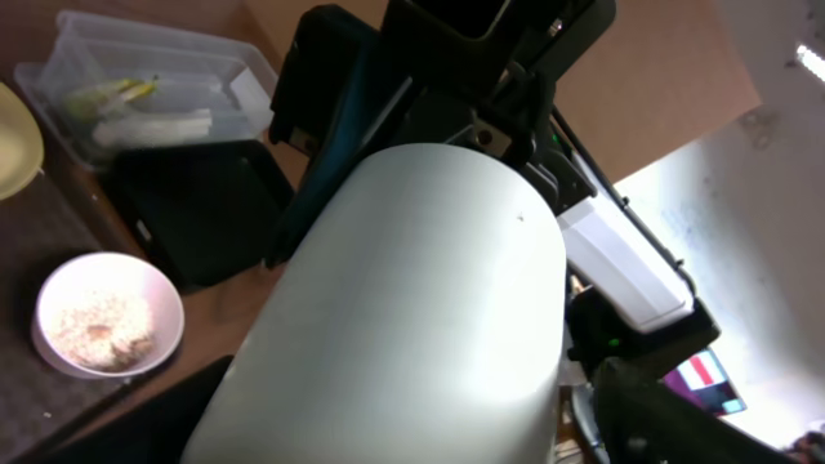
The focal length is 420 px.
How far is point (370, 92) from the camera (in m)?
0.136
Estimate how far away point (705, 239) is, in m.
2.739
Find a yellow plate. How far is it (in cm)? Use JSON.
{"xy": [21, 139], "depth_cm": 41.8}
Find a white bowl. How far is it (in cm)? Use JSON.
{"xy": [116, 272], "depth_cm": 40.8}
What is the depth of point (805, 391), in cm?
281.8
